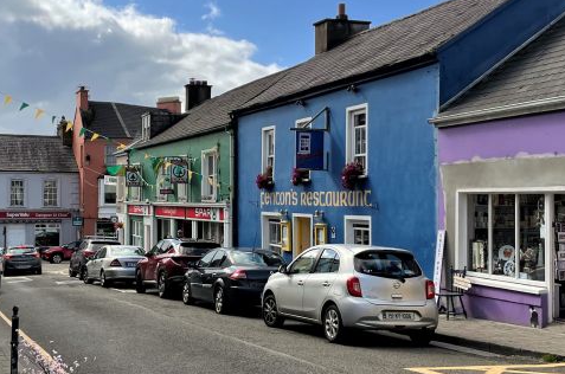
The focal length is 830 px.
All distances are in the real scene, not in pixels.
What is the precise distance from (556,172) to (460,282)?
11.4 ft

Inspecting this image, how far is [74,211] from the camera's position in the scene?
6183cm

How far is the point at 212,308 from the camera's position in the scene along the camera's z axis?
67.7ft

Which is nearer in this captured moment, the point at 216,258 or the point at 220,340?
the point at 220,340

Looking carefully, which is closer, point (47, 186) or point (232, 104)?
point (232, 104)

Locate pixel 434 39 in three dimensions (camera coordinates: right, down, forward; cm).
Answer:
(353, -344, 1933)

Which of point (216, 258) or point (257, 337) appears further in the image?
point (216, 258)

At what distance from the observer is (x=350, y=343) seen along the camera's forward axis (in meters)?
14.0

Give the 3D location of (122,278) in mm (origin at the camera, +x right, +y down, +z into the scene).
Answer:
(-5285, 3020, 27693)

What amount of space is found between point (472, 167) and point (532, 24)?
14.0 ft

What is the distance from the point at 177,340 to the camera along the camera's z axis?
1448 cm

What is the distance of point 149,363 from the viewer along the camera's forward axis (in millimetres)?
12079

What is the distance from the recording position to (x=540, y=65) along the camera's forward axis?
16.7 meters

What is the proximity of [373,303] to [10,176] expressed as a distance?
51709 millimetres

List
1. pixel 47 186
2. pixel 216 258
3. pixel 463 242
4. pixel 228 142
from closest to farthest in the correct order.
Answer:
pixel 463 242 < pixel 216 258 < pixel 228 142 < pixel 47 186

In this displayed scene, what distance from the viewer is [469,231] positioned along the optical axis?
1716 centimetres

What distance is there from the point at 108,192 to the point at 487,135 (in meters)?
48.3

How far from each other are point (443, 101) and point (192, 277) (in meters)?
7.80

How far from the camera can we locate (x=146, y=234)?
137 feet

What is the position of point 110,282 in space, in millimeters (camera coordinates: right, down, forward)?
(-5863, 3240, 28603)

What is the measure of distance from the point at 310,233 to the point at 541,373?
43.0 feet

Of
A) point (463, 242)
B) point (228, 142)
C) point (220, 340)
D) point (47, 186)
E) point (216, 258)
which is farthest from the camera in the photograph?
point (47, 186)

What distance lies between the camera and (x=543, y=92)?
15263mm
